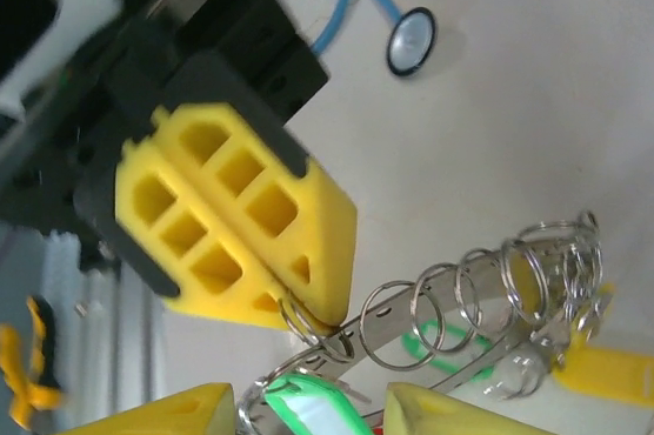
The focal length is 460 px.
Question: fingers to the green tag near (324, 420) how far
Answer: 0.025 m

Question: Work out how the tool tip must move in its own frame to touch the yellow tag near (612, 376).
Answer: right: 0.133 m, down: 0.071 m and forward: 0.085 m

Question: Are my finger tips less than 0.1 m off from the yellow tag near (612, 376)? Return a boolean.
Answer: false

